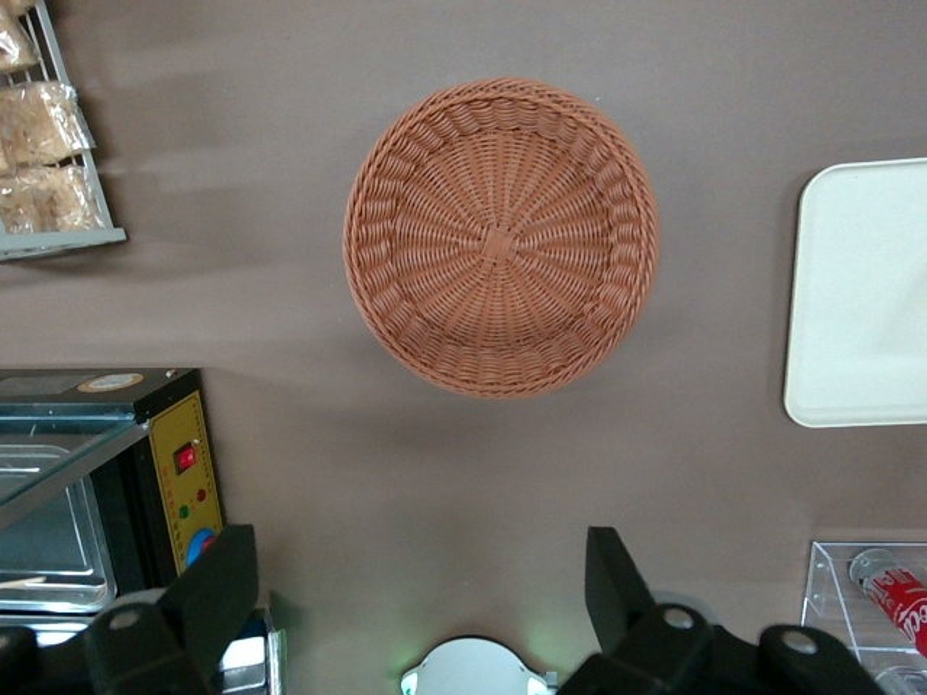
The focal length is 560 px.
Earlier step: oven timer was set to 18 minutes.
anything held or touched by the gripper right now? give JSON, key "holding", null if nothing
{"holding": null}
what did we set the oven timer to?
18 minutes
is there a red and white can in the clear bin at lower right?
yes, there is
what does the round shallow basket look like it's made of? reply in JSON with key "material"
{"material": "woven wicker"}
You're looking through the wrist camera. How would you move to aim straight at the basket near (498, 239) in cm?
4.6 cm to the right; 10.0 cm up
